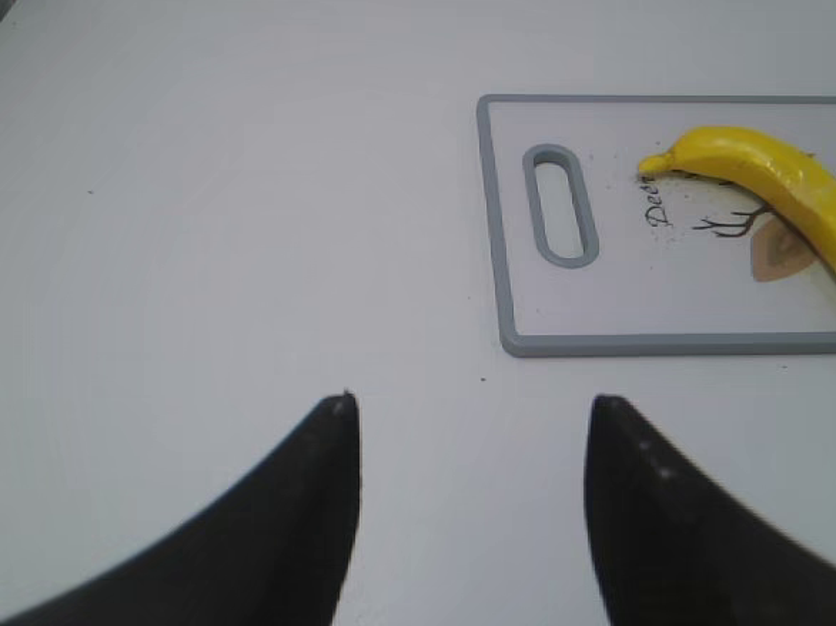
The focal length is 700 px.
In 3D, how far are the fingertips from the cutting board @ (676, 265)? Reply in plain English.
Measured from the fingertips, the cutting board @ (676, 265) is 34.2 centimeters away.
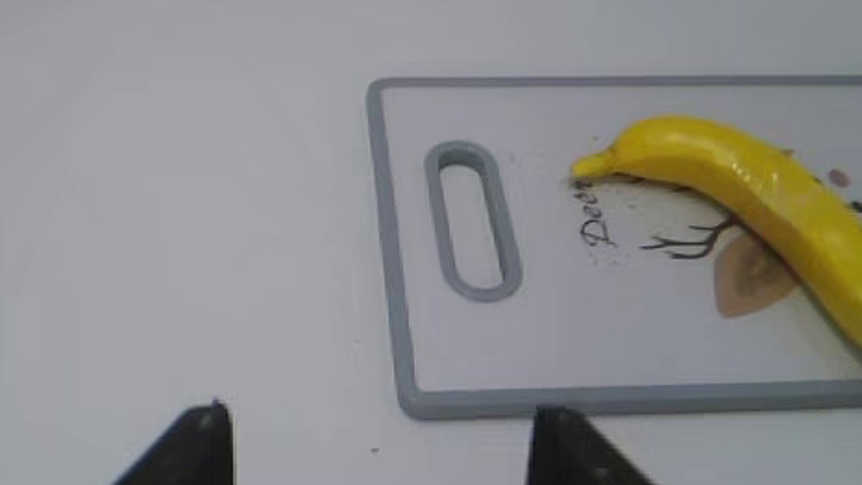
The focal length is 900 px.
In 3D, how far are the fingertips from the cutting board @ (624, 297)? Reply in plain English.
Measured from the fingertips, the cutting board @ (624, 297) is 34.6 centimeters away.
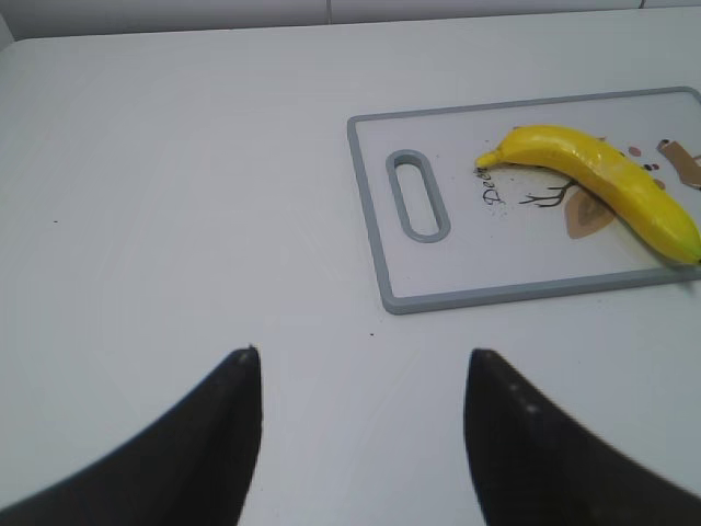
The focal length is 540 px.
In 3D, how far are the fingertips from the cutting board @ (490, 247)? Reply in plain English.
Measured from the fingertips, the cutting board @ (490, 247) is 32.8 centimeters away.
